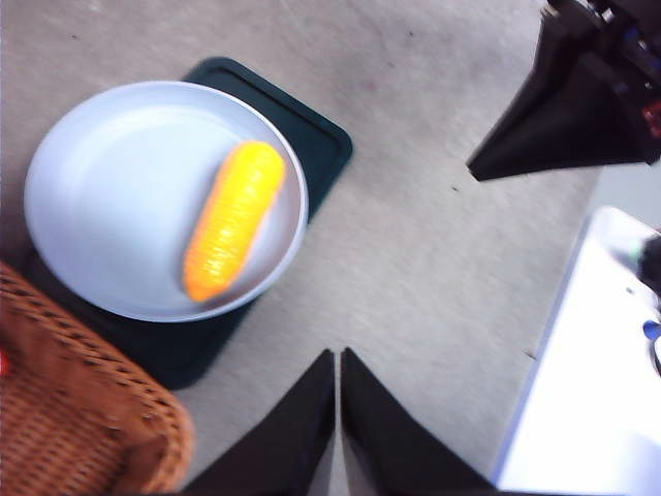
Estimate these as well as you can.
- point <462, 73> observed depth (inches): 20
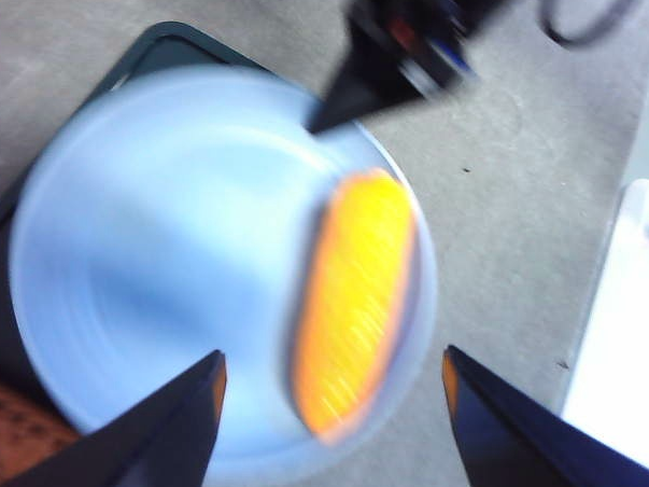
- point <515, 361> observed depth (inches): 14
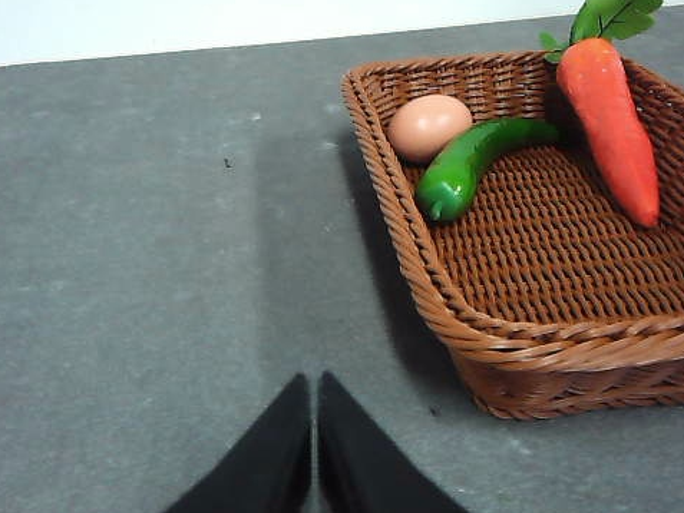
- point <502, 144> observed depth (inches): 17
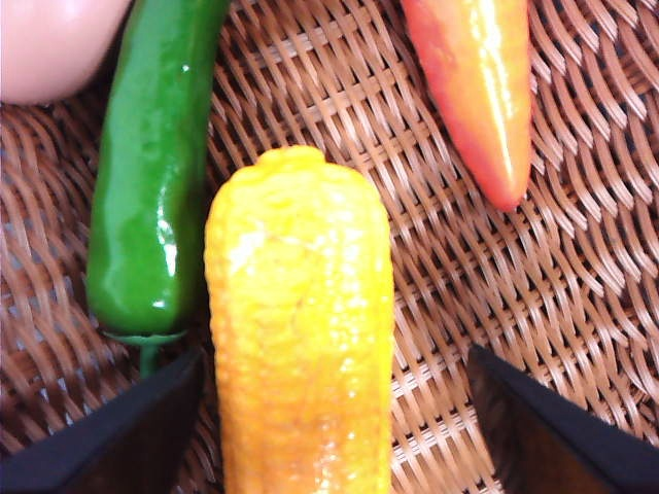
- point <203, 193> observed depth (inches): 5
